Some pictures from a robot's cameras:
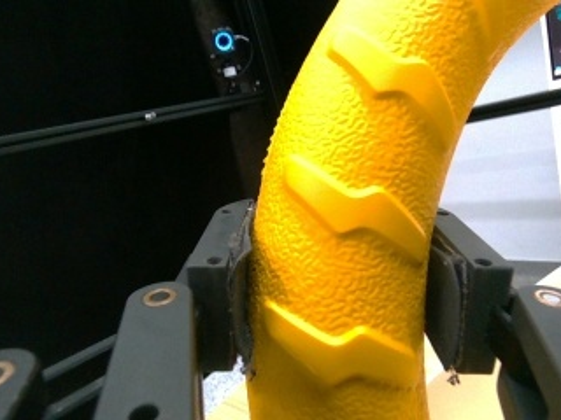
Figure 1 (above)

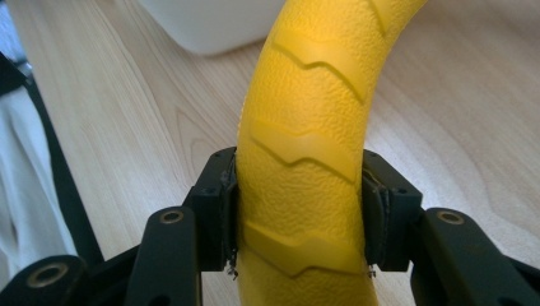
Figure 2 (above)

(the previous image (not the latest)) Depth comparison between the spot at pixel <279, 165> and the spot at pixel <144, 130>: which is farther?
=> The spot at pixel <144, 130>
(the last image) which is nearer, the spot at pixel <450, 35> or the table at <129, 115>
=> The spot at pixel <450, 35>
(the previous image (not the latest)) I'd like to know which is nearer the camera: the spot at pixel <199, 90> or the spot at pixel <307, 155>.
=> The spot at pixel <307, 155>
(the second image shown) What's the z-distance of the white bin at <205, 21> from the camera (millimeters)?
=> 174 mm
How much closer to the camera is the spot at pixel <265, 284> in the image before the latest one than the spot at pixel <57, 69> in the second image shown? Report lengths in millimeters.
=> 171 mm
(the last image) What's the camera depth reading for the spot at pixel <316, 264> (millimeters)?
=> 66 mm
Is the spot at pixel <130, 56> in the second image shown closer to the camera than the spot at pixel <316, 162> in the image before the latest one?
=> No
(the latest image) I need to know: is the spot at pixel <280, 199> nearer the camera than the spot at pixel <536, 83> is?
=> Yes
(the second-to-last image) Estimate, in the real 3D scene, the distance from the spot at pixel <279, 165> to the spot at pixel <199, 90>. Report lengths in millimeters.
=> 1278 mm
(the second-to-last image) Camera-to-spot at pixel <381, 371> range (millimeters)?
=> 73 mm
